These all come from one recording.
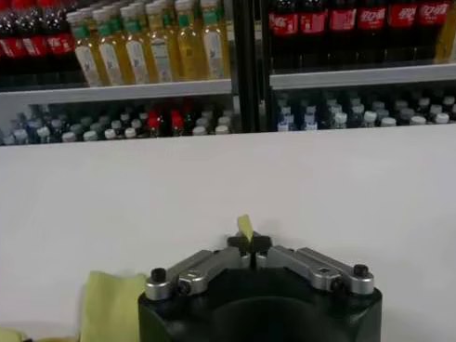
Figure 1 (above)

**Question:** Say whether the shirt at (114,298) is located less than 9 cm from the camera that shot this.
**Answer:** no

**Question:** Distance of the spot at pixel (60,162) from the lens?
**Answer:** Depth: 36.4 cm.

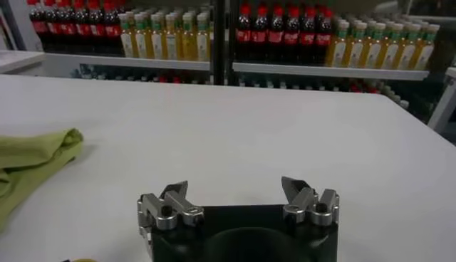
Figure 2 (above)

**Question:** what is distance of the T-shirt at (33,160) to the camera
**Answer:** Around 34.5 cm.

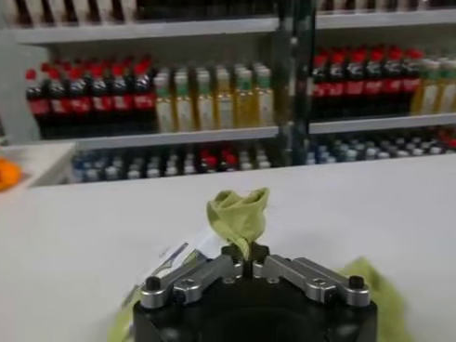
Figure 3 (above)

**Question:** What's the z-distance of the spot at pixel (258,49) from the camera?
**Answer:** Approximately 128.1 cm.

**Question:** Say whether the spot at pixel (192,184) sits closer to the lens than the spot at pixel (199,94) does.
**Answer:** yes

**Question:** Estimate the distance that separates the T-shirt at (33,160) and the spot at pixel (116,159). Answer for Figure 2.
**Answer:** Around 11.4 cm, point to point.

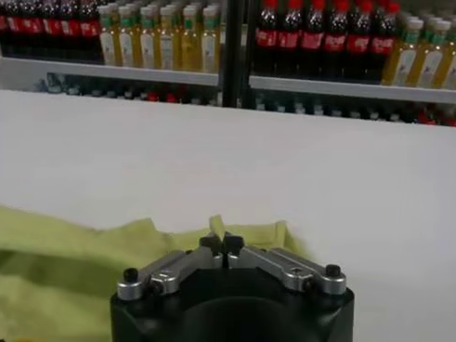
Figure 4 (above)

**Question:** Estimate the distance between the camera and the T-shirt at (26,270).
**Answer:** Roughly 25.5 cm.

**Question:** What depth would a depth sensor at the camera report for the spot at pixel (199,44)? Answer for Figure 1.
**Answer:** It's about 82.2 cm away.

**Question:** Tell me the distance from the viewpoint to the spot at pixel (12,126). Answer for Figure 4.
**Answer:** I'd say 48.4 cm.

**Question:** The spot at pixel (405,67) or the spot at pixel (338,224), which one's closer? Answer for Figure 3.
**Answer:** It's the spot at pixel (338,224).

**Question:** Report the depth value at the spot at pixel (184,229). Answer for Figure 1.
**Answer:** Estimated at 24.5 cm.

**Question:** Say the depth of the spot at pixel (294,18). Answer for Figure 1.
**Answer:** 75.3 cm, roughly.

